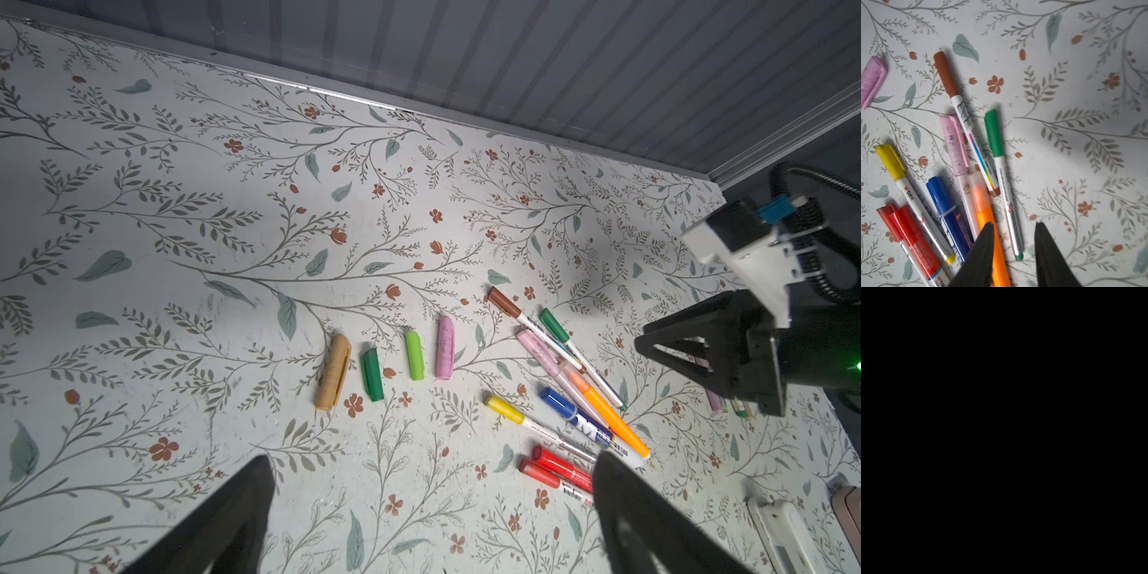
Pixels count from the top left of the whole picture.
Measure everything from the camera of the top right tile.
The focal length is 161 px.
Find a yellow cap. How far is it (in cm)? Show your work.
Location: (890, 161)
Opposite edges: (881, 145), (902, 178)
Apparent size = sqrt((902 - 881)^2 + (178 - 145)^2) = 39 px
True size: about 3.9 cm
Depth = focal length * true size / apparent size = 161 * 3.9 / 39 = 16.1 cm
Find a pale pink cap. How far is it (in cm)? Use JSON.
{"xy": [953, 144], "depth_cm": 15.7}
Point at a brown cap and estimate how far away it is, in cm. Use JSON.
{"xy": [944, 73], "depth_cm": 15.4}
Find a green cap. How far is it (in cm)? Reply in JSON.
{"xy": [994, 134], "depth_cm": 15.2}
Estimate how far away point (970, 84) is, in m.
0.162
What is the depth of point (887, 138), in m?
0.179
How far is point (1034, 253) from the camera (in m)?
0.166
